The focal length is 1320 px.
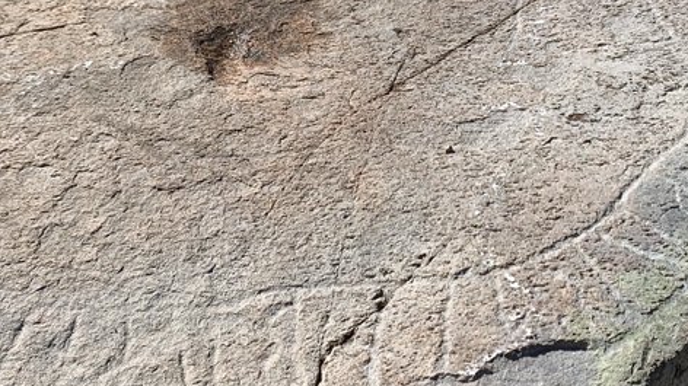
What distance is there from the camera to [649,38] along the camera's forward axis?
79.8 inches

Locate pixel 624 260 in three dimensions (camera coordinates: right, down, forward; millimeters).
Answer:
(352, 84, 1656)

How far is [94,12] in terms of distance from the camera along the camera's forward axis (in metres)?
2.16

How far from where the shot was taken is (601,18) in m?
2.08

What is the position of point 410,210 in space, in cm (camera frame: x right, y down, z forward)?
(9, 2, 175)

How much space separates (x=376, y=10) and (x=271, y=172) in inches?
17.5

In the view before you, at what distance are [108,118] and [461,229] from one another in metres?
0.56

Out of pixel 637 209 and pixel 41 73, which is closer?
pixel 637 209

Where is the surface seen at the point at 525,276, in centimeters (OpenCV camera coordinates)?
(23, 10, 164)

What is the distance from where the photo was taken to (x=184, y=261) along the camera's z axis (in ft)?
5.58

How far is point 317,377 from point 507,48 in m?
0.71

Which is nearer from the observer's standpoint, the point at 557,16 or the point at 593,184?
the point at 593,184

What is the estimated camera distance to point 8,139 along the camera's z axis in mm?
1911

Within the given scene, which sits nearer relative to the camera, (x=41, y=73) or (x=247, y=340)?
(x=247, y=340)

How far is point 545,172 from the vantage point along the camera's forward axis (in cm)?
179

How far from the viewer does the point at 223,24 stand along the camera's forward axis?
2141mm

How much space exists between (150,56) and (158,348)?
2.02 ft

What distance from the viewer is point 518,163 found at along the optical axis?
181cm

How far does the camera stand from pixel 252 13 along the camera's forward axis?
216cm

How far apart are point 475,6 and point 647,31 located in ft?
0.92

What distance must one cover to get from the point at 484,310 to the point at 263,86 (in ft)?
1.89
